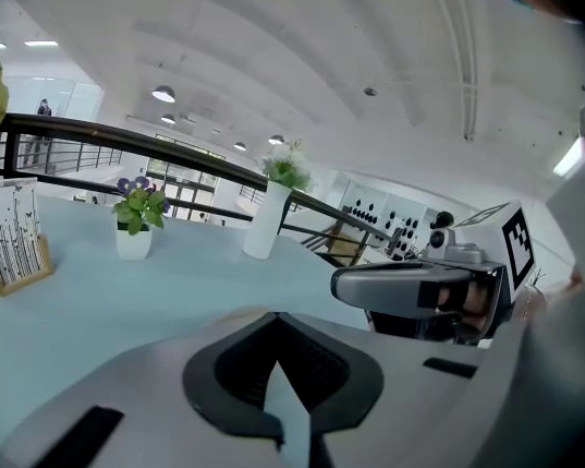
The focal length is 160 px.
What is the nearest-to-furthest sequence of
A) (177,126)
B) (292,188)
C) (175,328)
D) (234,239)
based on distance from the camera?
(175,328), (292,188), (234,239), (177,126)

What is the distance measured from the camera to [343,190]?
213.95 inches

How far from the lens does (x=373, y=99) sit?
8.772 ft

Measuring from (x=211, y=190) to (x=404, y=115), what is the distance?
604.1 cm

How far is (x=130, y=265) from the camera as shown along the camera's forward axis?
0.217 m

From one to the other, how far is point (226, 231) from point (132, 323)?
1.603 ft

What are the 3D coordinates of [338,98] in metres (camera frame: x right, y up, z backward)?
(1.081, 2.970, -3.003)

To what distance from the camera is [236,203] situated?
5966 millimetres

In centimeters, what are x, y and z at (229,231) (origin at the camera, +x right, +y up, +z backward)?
(-25.1, 0.8, -62.3)

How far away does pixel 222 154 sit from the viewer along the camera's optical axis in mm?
5462

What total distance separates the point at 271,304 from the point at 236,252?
223mm

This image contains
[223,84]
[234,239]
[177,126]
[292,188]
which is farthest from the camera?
[177,126]

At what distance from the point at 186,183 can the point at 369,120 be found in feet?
19.394

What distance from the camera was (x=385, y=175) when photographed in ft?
10.834

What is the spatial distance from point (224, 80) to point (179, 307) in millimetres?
4951

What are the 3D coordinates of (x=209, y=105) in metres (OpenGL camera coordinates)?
(-2.352, 3.825, -3.722)

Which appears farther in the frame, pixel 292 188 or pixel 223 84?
pixel 223 84

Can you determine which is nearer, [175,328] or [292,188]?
[175,328]

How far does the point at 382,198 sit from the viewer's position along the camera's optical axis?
191.79 inches

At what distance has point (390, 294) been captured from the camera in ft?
0.344

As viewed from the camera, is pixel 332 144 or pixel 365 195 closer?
pixel 332 144

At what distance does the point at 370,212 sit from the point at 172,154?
218.56 inches

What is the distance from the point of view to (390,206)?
4708 mm
